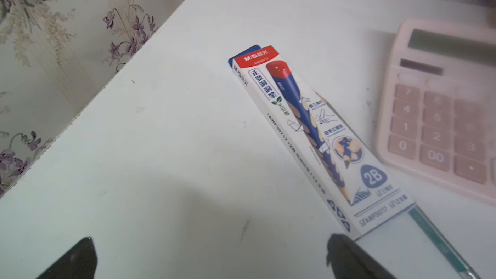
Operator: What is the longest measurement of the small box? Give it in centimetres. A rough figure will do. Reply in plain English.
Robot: The longest visible dimension of the small box is 18 cm.
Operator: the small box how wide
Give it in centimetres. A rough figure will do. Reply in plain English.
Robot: A grasp on the small box requires a jaw opening of about 5 cm.
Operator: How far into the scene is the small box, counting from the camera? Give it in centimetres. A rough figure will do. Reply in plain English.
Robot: The depth of the small box is 17 cm.
